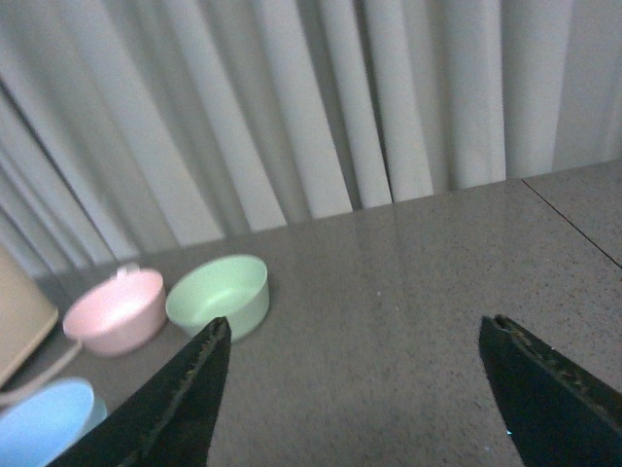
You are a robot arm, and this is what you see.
Euclidean distance to the green bowl at (227, 287) from fingertips: 408 mm
